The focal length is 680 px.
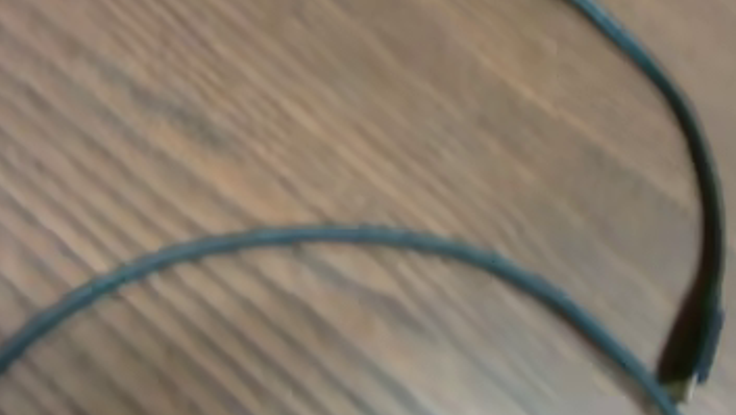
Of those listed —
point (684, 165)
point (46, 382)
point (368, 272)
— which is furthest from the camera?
point (684, 165)

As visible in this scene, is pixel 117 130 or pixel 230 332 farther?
pixel 117 130

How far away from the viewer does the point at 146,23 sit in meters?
0.211

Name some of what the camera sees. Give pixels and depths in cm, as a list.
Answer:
- dark plug [691, 343]: 18.5 cm

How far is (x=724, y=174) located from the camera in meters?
0.216

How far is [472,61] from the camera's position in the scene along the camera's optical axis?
0.223 metres

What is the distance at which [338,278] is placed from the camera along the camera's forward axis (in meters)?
0.181

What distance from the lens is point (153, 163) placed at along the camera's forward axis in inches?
7.46

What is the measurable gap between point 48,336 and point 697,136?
0.201m

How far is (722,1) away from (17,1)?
24.1 centimetres

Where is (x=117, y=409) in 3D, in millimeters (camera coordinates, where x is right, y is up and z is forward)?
(-58, -47, 158)

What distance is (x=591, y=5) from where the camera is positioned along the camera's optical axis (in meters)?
0.241

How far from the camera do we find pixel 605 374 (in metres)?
0.177

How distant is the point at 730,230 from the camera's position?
206 millimetres

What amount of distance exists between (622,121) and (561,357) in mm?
86

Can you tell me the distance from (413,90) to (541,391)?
0.099 metres

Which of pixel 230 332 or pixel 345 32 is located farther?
pixel 345 32

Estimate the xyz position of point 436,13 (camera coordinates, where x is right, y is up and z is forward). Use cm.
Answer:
(2.3, 6.4, 23.0)
